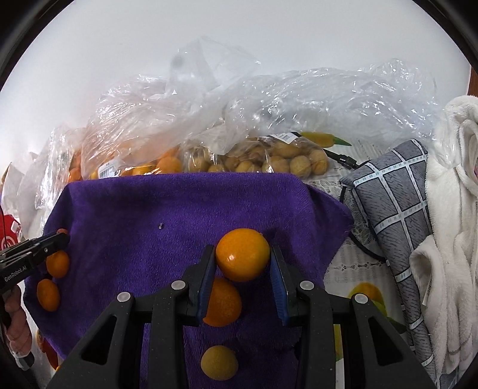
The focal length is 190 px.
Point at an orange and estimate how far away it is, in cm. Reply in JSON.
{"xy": [243, 251], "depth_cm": 10.2}
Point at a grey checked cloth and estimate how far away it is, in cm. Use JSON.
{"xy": [387, 188], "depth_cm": 12.1}
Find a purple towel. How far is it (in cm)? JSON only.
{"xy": [118, 250], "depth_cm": 15.3}
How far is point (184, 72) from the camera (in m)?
0.138
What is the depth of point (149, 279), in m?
0.135
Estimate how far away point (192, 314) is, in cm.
6.2
